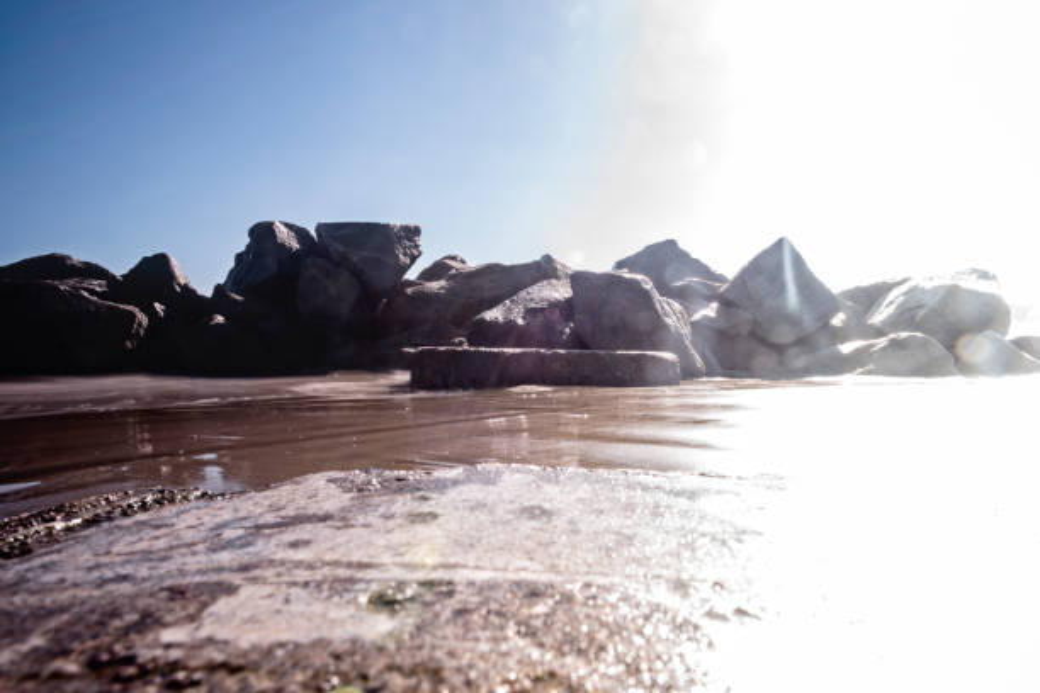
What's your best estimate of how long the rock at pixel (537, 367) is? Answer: A ruler laid along the rock at pixel (537, 367) would read about 2.19 m.
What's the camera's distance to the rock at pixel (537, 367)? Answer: In this image, the depth of the rock at pixel (537, 367) is roughly 4.90 m.
